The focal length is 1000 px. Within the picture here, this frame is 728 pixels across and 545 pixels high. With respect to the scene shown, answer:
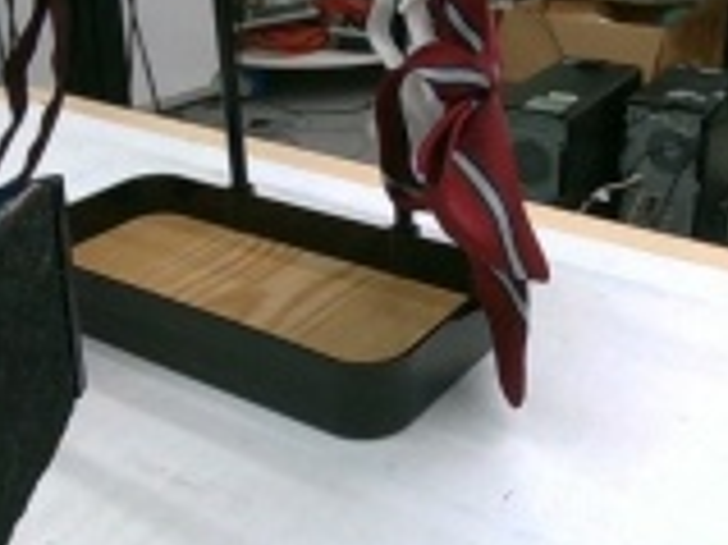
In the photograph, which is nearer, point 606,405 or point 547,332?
point 606,405

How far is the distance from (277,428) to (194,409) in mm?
31

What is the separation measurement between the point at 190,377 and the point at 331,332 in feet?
0.181

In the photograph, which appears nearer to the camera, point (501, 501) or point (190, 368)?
point (501, 501)

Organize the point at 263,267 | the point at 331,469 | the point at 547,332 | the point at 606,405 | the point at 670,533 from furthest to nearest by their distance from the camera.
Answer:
the point at 263,267 > the point at 547,332 > the point at 606,405 > the point at 331,469 > the point at 670,533

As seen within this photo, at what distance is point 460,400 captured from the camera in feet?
1.161

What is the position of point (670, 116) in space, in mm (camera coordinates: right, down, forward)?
(535, -273, 1720)

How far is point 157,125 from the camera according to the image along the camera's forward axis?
68.7cm

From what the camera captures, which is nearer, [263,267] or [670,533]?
[670,533]

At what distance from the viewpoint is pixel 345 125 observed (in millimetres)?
2767

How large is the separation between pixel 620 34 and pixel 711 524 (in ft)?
7.694

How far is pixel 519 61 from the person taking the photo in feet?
8.889

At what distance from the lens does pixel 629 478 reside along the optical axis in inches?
12.38

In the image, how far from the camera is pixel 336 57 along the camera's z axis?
2.938 metres

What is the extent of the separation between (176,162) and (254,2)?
8.829 ft

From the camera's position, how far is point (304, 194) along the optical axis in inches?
21.01

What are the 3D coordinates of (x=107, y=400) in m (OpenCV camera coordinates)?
(-0.091, 0.045, 0.357)

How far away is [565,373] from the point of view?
0.369 meters

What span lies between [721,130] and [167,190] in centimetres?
153.0

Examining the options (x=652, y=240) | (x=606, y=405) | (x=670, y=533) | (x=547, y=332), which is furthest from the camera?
(x=652, y=240)

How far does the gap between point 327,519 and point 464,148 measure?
0.117 m

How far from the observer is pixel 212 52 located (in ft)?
8.805

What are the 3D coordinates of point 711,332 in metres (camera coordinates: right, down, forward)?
(0.137, 0.023, 0.395)
